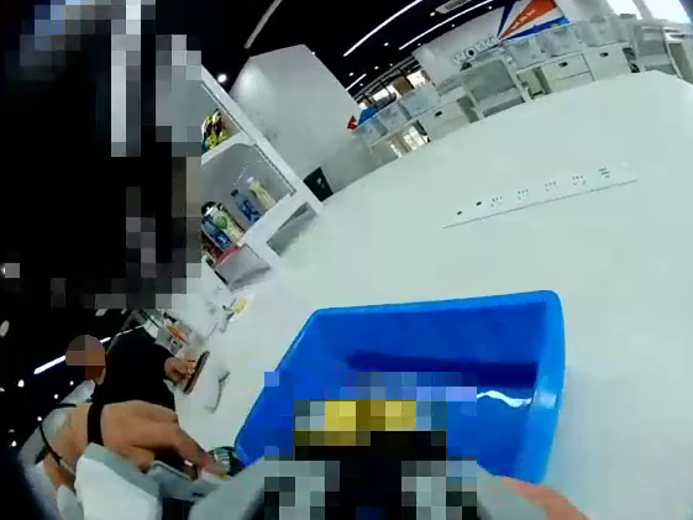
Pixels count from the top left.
[INFO] the blue box at x=460, y=357 depth from viewpoint: 0.167 metres
[INFO] closer one (the surface at x=441, y=224, the surface at x=365, y=332): the surface at x=365, y=332
[INFO] closer to viewer the power strip at x=540, y=190 vs the surface at x=294, y=237: the power strip at x=540, y=190
[INFO] proximity winner the surface at x=221, y=258 vs the surface at x=542, y=152: the surface at x=542, y=152
[INFO] the surface at x=551, y=162/the surface at x=316, y=121 farther from lens: the surface at x=316, y=121
[INFO] 3D distance between the blue box at x=460, y=357 and the surface at x=294, y=237: 1.006 metres
